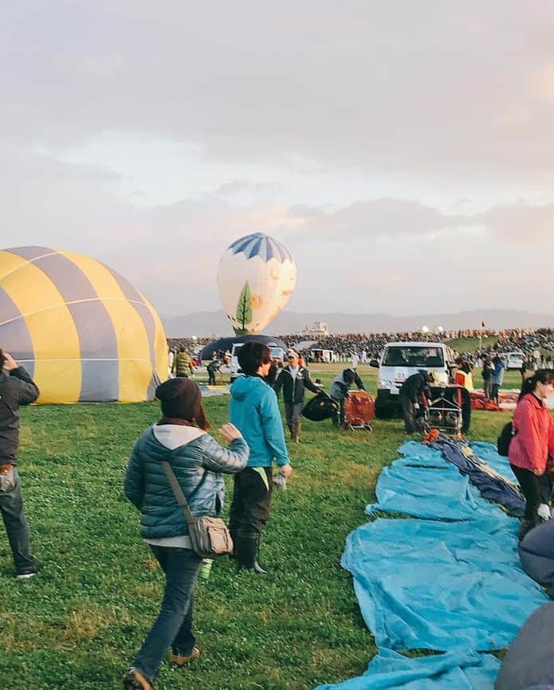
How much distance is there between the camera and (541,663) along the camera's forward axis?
12.2 feet

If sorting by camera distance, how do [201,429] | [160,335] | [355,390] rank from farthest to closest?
[160,335] > [355,390] > [201,429]

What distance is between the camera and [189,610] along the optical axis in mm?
4413

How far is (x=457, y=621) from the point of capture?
5.35m

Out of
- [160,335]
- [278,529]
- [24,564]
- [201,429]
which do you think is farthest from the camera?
[160,335]

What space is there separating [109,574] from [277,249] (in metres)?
41.3

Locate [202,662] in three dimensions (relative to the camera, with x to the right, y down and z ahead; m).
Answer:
(-0.45, 1.90, 4.55)

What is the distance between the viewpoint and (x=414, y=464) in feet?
38.8

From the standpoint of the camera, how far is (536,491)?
7214 mm

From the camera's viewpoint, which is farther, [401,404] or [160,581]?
[401,404]

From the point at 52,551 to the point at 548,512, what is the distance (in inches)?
179

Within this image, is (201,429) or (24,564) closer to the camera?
(201,429)

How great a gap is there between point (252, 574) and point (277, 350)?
28579 millimetres

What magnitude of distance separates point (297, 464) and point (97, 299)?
8.46 meters

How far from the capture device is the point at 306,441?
542 inches

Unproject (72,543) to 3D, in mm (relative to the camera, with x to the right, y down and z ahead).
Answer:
(-1878, 1824, 6910)

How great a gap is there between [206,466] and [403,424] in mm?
13745

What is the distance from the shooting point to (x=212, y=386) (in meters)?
28.3

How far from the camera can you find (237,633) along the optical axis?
5024mm

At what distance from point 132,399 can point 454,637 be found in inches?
572

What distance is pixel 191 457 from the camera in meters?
4.12

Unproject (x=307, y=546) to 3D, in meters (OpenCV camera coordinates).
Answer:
(0.28, 1.89, 7.19)

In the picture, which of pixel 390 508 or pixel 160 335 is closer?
pixel 390 508
